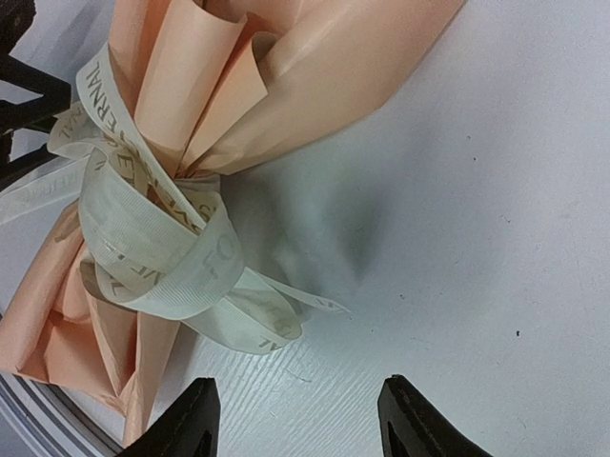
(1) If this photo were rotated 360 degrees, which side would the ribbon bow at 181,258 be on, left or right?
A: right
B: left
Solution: B
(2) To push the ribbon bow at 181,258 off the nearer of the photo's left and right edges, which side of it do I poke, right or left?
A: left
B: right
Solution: B
